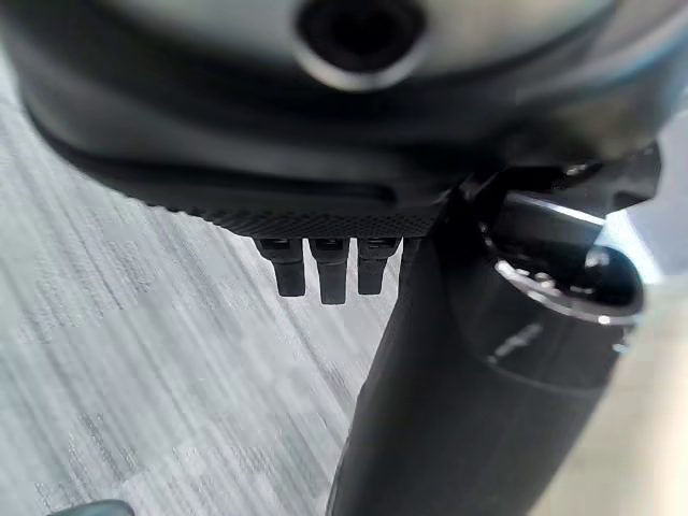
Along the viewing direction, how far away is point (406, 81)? About 4.8 cm.
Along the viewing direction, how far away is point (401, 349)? About 8.9 cm.
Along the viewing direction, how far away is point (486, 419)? About 7.8 cm.
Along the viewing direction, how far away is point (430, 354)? About 8.2 cm.
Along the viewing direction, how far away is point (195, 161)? About 6.2 cm.
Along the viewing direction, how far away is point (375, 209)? About 7.4 cm.
